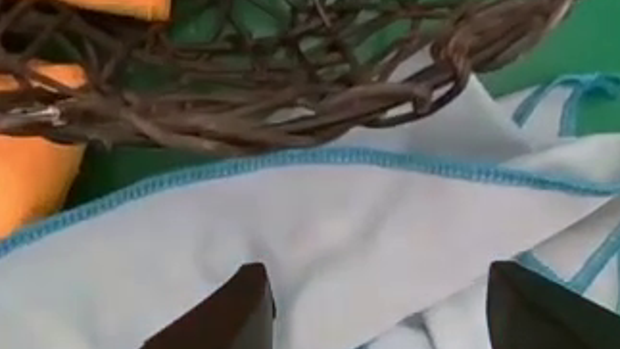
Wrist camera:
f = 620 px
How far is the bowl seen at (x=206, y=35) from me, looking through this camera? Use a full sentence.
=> From where the picture was taken, the bowl seen at (x=206, y=35) is about 259 millimeters away.
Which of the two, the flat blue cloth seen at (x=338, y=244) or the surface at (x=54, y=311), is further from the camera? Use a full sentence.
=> Ranking the flat blue cloth seen at (x=338, y=244) and the surface at (x=54, y=311) by depth, the farther comes out as the flat blue cloth seen at (x=338, y=244).
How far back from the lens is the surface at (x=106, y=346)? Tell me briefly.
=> The depth of the surface at (x=106, y=346) is 186 millimeters.
